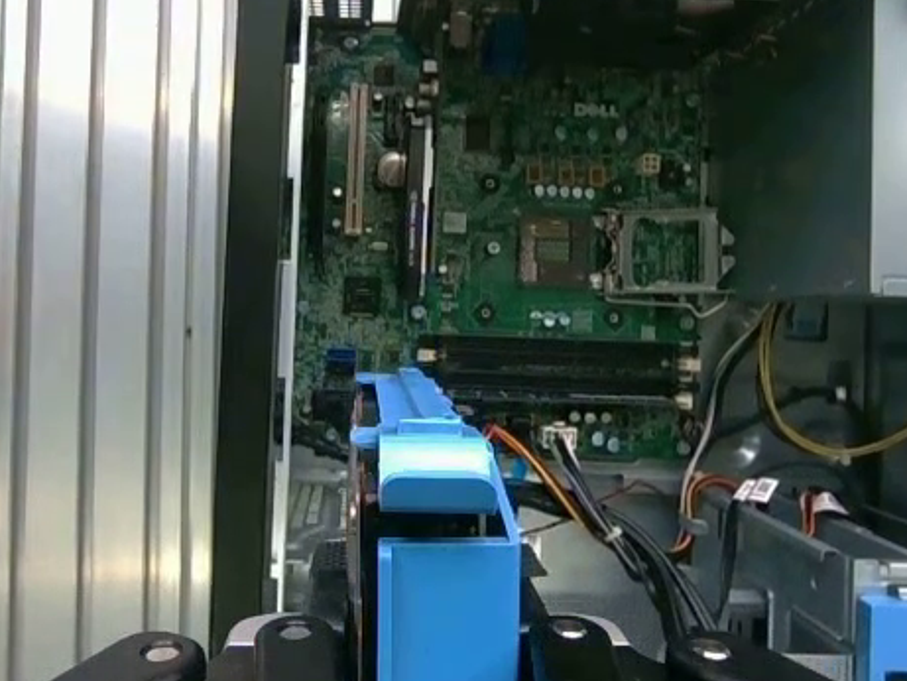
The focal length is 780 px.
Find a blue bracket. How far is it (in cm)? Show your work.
Position in the image: (447, 593)
Edge pixels: (379, 553), (518, 540)
Size in pixels = sqrt((518 - 379)^2 + (553 - 540)^2) = 140 px
Real size ≈ 2.0 cm
Distance = focal length * real size / size in pixels = 780 * 2.0 / 140 = 11.1 cm
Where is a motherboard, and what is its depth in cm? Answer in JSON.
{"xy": [510, 239], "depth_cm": 45.3}
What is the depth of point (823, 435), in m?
0.46
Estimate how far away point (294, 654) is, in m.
0.11
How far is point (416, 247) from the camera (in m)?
0.38
